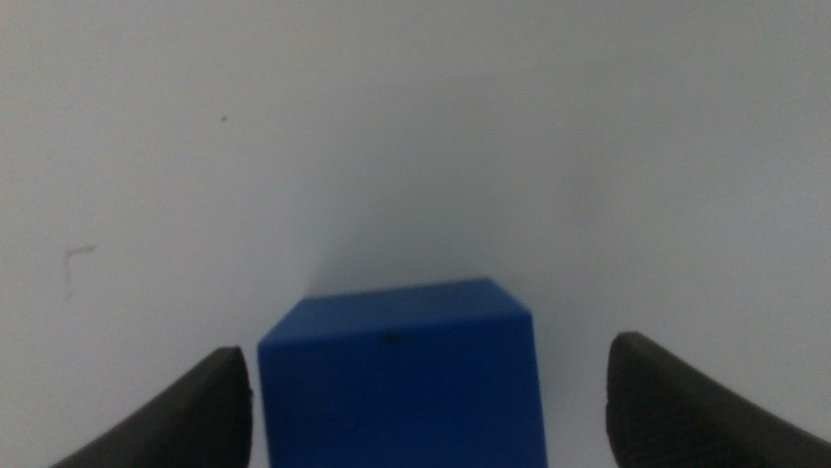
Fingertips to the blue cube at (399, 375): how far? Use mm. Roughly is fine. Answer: Approximately 8 mm
